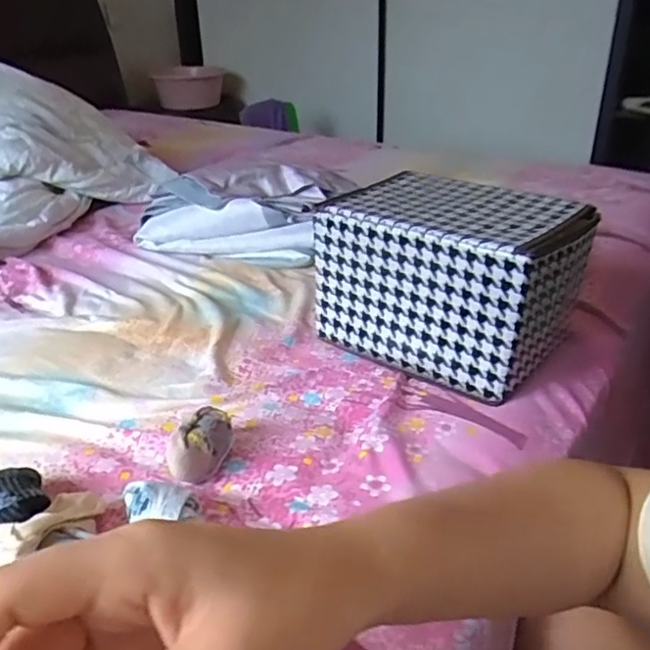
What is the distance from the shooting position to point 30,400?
0.68 meters

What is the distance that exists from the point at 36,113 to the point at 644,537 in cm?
136.7

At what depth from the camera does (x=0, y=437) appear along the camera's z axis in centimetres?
62.1

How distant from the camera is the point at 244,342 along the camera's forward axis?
30.70 inches

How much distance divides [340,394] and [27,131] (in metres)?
0.96

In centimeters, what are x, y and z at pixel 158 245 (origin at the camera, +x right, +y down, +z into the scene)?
(-28.1, -13.4, 105.5)

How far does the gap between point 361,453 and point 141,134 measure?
6.005 feet

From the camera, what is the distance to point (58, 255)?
109.8 centimetres

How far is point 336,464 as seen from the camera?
580mm

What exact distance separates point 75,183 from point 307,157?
29.96 inches

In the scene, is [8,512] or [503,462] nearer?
[8,512]

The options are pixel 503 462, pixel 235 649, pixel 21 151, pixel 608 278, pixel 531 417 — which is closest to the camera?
pixel 235 649

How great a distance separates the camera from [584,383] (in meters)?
0.73

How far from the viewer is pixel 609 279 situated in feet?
3.14

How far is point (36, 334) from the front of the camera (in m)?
0.82

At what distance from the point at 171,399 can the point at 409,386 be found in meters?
0.26

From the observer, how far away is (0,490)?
46.9 centimetres

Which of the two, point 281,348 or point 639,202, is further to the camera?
point 639,202

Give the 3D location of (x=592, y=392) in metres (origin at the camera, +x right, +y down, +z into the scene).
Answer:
(0.314, 0.079, 0.734)

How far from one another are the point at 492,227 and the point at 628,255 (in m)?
0.48

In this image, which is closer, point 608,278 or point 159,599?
point 159,599

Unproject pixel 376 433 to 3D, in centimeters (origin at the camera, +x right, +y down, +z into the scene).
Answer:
(5.0, 10.5, 60.6)

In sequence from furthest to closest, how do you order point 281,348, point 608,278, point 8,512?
point 608,278, point 281,348, point 8,512
